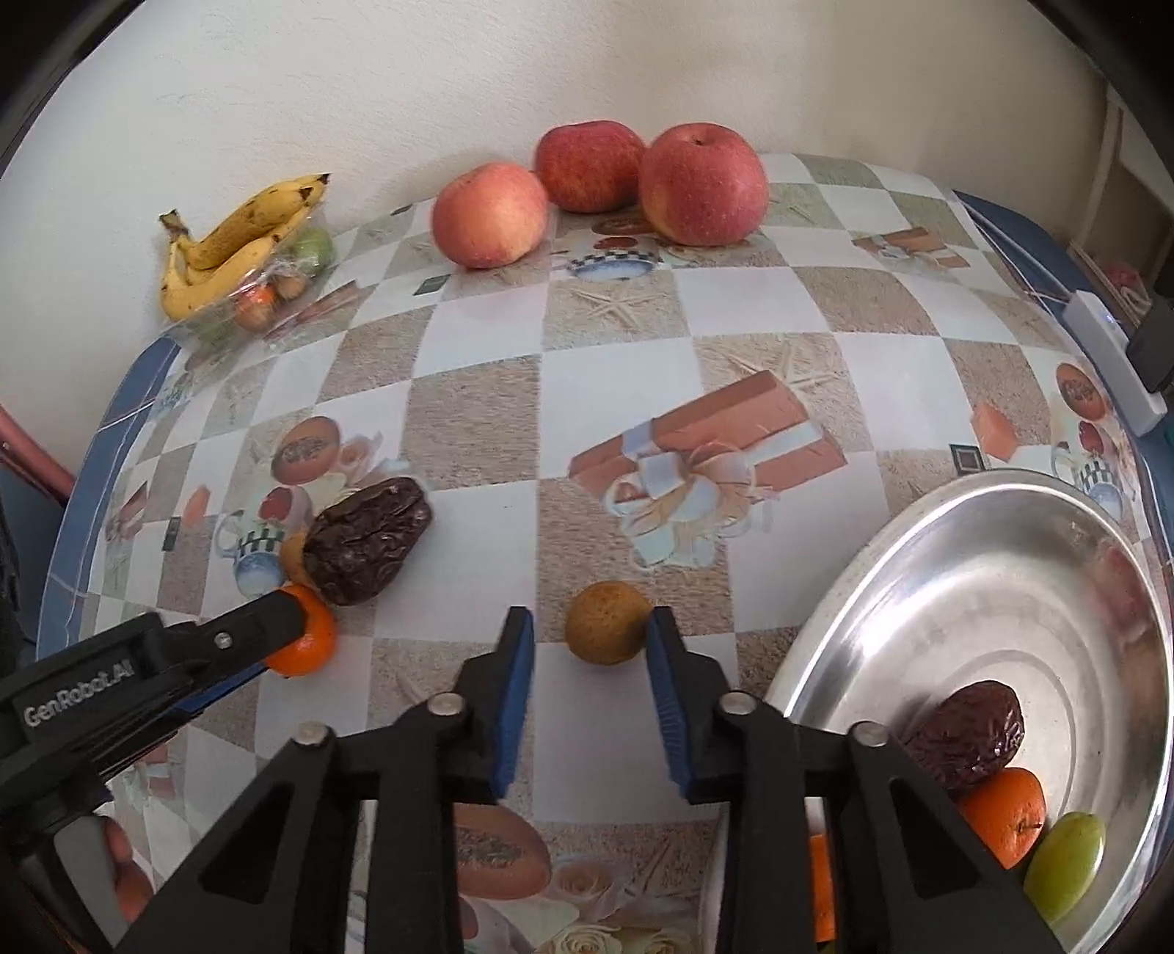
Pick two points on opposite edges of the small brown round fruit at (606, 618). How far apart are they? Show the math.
Physical span ≈ 2.4 cm
Endpoints: (596, 663), (616, 581)
Span in pixels = √((616 − 596)² + (663 − 581)²) = 84 px
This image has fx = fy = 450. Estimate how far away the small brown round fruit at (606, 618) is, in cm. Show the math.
Depth = focal length × physical span ÷ span in pixels = 450 × 2.4 ÷ 84 = 12.9 cm
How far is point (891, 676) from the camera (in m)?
0.114
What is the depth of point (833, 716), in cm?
11.2
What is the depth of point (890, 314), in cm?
16.8
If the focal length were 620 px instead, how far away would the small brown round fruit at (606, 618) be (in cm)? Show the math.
Depth = focal length × physical span ÷ span in pixels = 620 × 2.4 ÷ 84 = 17.7 cm
